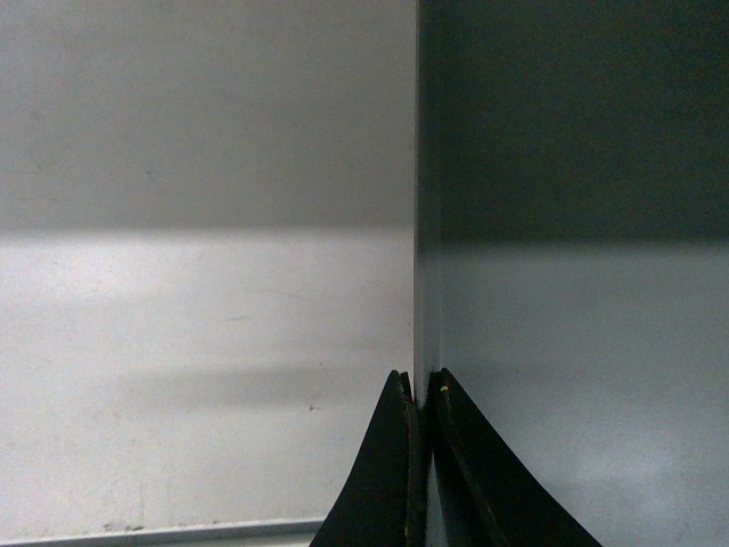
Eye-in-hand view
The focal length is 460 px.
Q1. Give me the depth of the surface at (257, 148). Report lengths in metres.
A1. About 0.234 m.

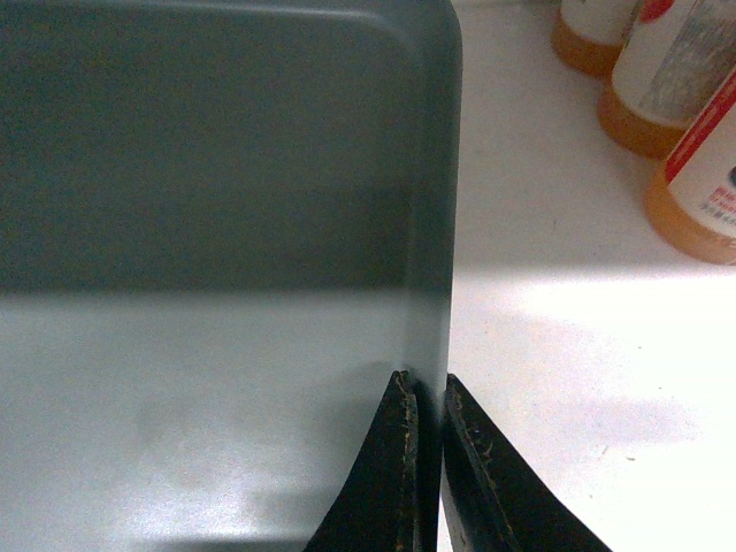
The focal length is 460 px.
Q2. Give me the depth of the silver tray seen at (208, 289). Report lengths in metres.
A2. About 0.113 m.

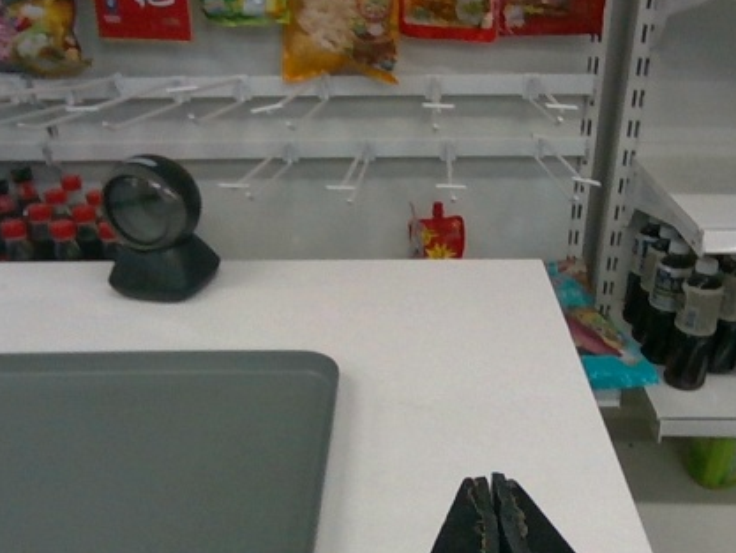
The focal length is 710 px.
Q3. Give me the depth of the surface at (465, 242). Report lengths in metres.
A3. About 1.239 m.

